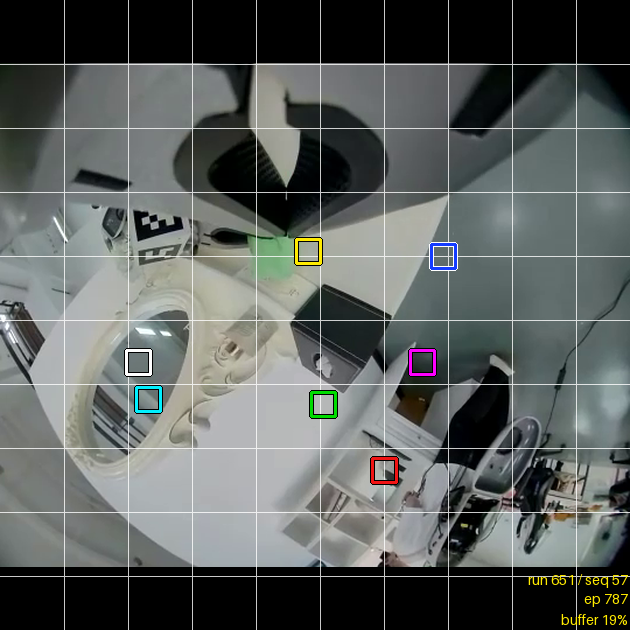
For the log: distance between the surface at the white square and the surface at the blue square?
13.3 ft.

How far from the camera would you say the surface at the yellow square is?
0.9 ft.

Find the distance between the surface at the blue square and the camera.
2.6 ft.

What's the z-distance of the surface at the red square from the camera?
6.0 ft.

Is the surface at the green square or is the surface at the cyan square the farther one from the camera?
The surface at the cyan square.

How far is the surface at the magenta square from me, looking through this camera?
4.8 ft.

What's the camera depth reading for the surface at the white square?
6.8 ft.

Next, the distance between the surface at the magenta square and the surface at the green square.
3.2 ft.

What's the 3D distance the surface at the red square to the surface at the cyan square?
12.1 ft.

